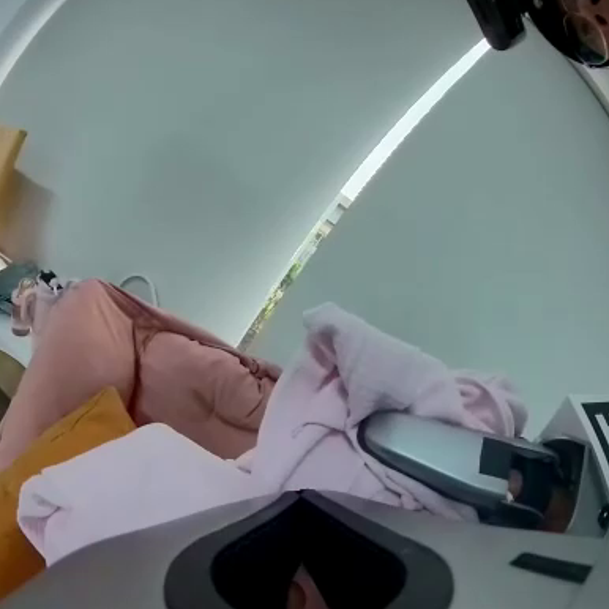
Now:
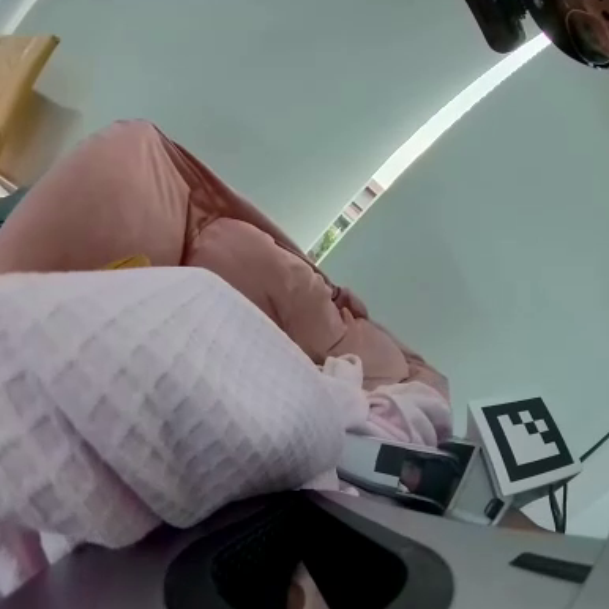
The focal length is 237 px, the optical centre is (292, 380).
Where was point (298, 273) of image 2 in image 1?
[217, 366]
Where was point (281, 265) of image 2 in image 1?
[203, 365]
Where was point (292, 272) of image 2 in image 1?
[212, 367]
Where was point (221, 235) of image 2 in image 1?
[159, 351]
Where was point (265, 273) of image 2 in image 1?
[190, 374]
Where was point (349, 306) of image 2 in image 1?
[268, 375]
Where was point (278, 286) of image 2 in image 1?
[201, 381]
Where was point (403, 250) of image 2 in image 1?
[335, 303]
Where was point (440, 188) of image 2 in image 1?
[365, 242]
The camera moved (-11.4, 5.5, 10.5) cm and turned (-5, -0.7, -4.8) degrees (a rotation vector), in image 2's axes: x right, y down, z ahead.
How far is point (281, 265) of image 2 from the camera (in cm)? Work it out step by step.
Same point in image 1: (203, 365)
Lens distortion: too large to triangulate
Estimated depth: about 22.9 cm
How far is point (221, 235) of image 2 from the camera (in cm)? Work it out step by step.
Same point in image 1: (159, 351)
Lens distortion: too large to triangulate
Estimated depth: about 20.6 cm
